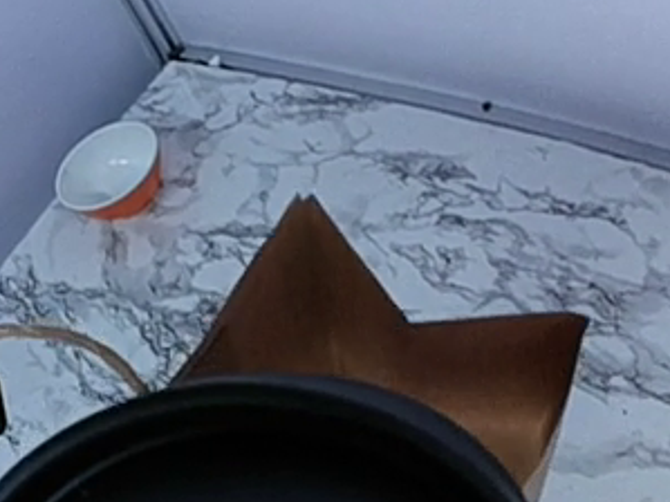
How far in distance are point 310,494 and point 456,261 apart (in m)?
0.57

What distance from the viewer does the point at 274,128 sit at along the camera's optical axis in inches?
31.43

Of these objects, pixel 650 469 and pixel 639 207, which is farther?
pixel 639 207

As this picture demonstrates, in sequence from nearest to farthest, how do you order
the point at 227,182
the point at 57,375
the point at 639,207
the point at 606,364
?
the point at 606,364, the point at 639,207, the point at 57,375, the point at 227,182

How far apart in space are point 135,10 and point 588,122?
56.3 cm

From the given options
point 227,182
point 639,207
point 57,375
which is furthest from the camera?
point 227,182

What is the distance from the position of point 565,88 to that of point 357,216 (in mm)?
228

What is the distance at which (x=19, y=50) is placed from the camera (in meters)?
0.80

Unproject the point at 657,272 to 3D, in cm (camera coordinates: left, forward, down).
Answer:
(-25.7, 58.1, 1.5)

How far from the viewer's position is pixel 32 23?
80.3cm

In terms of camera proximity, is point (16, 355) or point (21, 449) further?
point (16, 355)

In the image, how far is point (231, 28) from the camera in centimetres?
88.9

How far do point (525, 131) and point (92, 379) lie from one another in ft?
1.51

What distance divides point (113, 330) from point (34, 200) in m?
0.27

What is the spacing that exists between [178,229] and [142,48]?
0.33m

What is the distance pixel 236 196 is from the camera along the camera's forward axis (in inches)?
29.73

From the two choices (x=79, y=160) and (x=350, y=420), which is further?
(x=79, y=160)

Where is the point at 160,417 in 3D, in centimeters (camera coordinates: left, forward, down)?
(2.1, 9.0, 2.0)

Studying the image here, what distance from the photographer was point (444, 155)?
2.342ft

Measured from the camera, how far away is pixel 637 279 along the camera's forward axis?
1.913ft

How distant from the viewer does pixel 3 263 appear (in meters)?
0.85

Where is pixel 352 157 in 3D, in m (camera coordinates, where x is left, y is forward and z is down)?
(-0.018, 0.742, -0.089)

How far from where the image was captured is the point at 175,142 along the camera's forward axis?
2.735 ft
